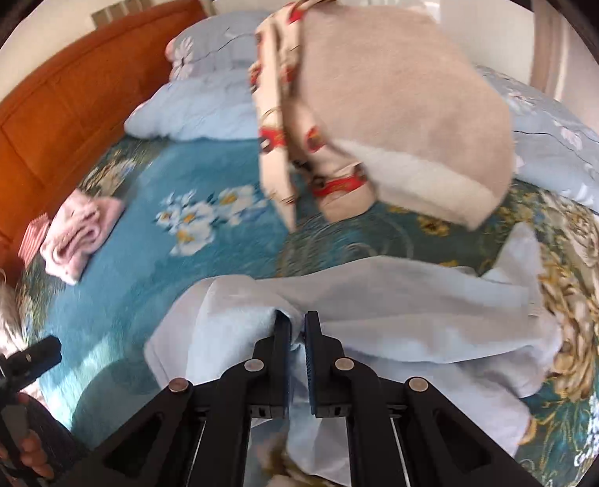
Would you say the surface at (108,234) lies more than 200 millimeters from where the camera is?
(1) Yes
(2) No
1
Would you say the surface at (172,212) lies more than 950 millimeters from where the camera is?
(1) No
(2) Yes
1
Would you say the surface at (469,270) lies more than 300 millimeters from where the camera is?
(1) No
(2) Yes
1
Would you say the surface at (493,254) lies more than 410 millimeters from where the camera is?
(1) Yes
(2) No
2
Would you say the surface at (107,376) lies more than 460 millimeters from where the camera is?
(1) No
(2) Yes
1
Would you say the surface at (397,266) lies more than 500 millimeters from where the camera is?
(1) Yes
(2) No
2
